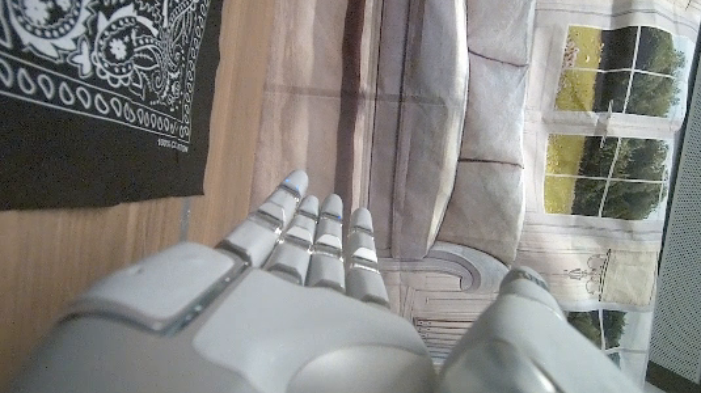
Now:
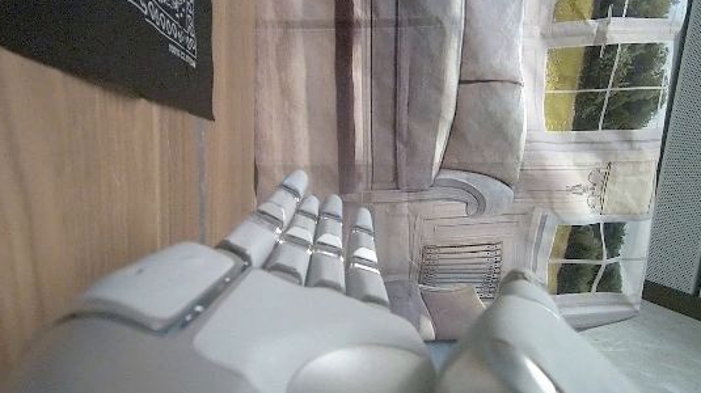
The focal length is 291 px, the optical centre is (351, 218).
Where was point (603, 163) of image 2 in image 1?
[602, 249]
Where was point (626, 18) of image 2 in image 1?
[627, 115]
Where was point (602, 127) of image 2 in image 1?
[601, 214]
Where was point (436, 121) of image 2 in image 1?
[434, 193]
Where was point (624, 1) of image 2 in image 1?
[624, 99]
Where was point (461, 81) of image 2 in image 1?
[461, 159]
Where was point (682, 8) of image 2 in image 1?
[681, 109]
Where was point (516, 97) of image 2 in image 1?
[516, 178]
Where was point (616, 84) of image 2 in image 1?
[616, 175]
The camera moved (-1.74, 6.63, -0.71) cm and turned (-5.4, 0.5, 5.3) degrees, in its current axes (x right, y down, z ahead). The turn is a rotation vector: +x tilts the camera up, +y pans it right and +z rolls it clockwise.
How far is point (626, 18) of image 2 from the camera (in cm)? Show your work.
Same point in image 1: (627, 115)
Lens distortion: small, but non-square pixels can throw off triangulation
Estimated depth ~ 56.5 cm
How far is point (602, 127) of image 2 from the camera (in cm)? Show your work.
Same point in image 1: (601, 214)
Lens distortion: small, but non-square pixels can throw off triangulation
Estimated depth ~ 62.4 cm
